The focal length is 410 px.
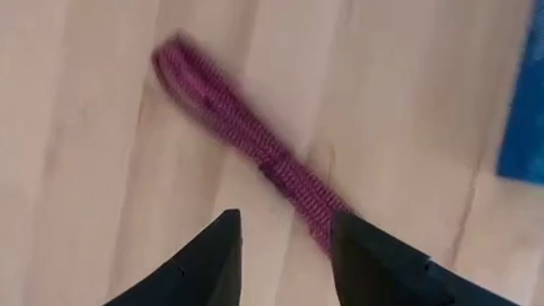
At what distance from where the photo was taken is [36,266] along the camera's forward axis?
0.210 m

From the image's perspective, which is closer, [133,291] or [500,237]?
[133,291]

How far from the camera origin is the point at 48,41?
0.669 feet

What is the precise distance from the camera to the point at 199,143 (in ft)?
0.691

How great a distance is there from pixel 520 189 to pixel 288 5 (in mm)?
156

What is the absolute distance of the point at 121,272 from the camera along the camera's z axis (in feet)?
0.696

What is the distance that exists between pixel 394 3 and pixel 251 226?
0.451ft

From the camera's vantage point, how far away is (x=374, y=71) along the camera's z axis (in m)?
0.213

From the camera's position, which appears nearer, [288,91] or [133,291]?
[133,291]

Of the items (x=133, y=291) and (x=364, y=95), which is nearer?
(x=133, y=291)

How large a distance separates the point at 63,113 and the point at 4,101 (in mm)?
31

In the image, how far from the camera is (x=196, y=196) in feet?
0.696

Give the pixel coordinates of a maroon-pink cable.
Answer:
(244, 134)

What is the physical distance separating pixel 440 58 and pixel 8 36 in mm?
224

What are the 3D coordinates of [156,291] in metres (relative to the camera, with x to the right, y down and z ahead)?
(-0.018, 0.022, 0.062)

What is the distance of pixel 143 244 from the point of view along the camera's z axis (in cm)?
21.2

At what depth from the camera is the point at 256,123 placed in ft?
0.668

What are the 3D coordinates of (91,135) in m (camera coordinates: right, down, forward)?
(-0.094, -0.009, 0.208)
